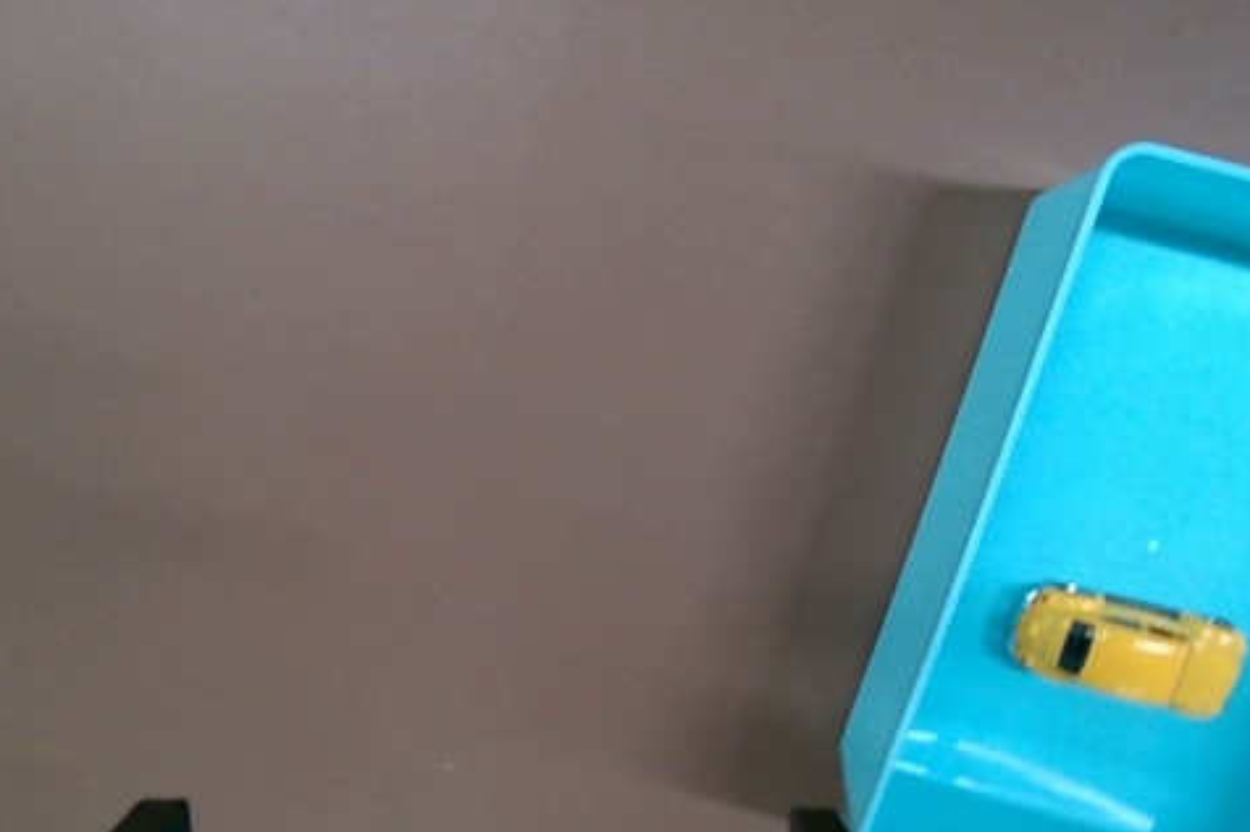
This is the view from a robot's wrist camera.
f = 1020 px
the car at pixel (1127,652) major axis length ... 4.1 inches
